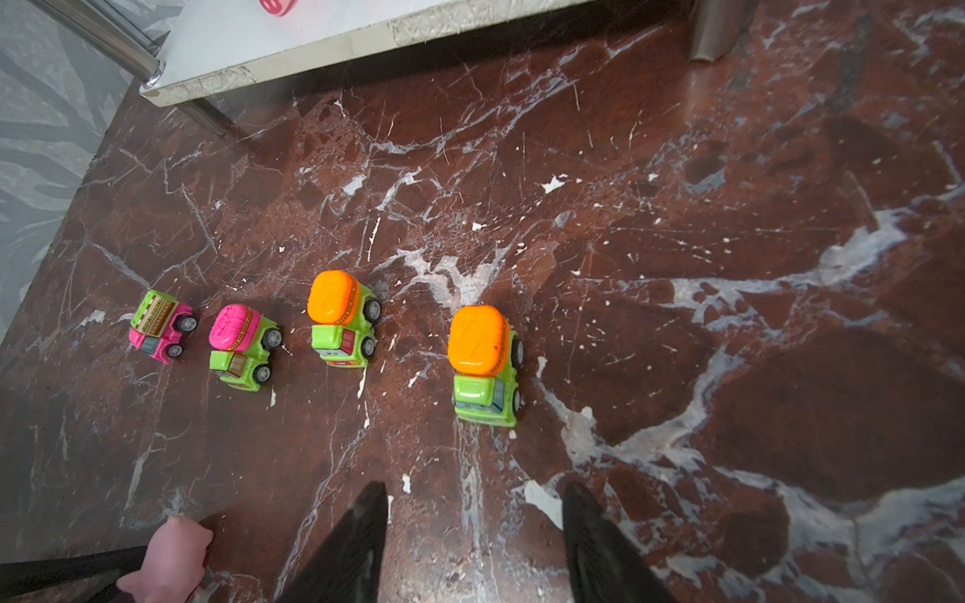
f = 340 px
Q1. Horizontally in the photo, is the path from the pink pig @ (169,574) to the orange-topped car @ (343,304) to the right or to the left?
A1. right

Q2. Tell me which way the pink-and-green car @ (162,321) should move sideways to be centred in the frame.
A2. right

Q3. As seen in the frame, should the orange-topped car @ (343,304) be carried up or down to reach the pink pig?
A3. down

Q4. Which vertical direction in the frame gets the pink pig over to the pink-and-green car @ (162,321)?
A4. up

